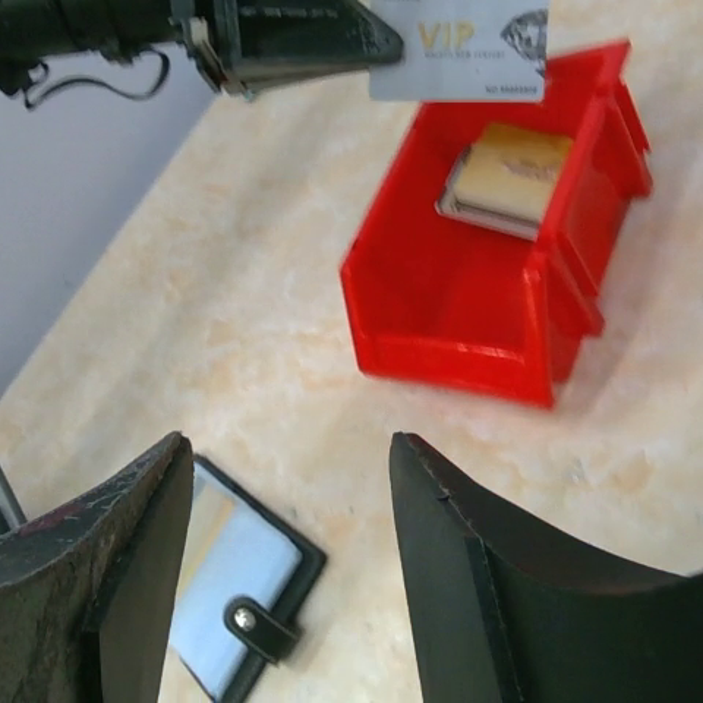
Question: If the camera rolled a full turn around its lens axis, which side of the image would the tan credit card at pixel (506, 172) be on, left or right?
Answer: right

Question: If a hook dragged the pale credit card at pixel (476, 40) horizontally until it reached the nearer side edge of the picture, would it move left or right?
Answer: right

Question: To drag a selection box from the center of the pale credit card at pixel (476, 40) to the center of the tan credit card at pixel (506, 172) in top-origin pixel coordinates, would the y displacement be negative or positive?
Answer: positive

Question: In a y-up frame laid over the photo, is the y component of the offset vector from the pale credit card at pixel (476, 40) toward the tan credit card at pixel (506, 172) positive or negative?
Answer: negative

